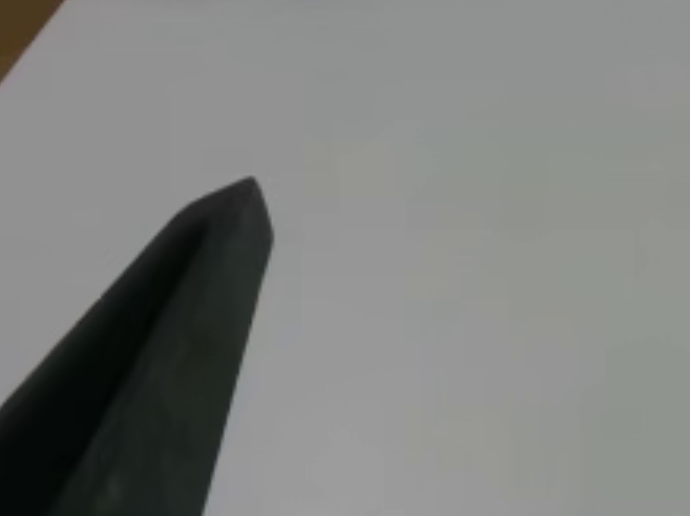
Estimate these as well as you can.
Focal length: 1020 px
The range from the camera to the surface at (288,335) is 0.316 m.
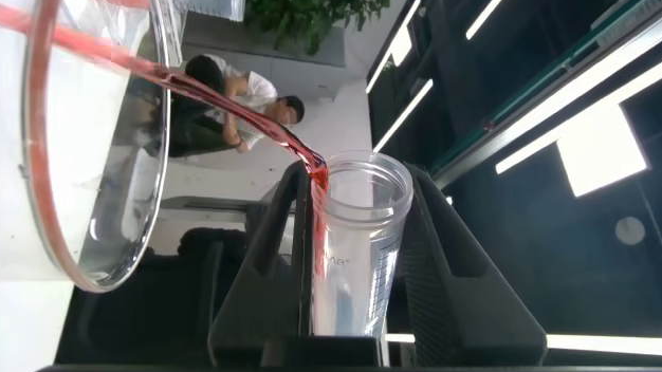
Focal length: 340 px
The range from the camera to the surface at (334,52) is 3.258 m.
